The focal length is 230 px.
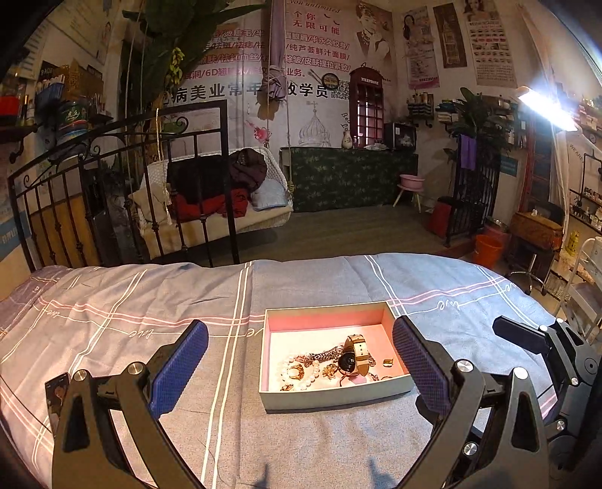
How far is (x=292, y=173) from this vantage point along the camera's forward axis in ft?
7.705

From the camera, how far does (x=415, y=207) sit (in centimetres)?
281.2

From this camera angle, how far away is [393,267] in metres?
0.526

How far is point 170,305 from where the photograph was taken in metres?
0.429

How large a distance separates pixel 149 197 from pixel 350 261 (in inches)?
32.38

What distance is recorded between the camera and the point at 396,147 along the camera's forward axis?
273.8 centimetres

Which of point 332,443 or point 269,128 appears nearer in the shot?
point 332,443

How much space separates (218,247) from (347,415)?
166.7 centimetres

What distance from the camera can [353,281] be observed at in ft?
1.604

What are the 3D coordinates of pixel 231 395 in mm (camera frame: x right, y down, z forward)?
(-93, 192, 260)

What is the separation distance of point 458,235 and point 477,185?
0.646 meters

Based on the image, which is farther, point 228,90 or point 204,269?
point 228,90

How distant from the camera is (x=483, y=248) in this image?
1.556m

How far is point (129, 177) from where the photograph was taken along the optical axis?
167.6 centimetres

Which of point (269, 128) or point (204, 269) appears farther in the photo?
point (269, 128)

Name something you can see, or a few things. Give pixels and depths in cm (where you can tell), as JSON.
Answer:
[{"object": "gold brooch", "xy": [330, 371], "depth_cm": 29.0}, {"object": "black iron bed rail", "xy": [124, 196], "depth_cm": 75.1}, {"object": "tan-strapped watch", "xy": [359, 355], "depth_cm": 25.7}, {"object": "pearl bracelet", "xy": [297, 380]}, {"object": "green cabinet", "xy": [350, 177], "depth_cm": 257.6}, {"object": "phone", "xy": [57, 395]}]

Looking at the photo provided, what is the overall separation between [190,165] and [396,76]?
327.9cm

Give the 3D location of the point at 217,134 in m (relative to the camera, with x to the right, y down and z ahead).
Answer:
(-0.936, -1.336, 2.234)
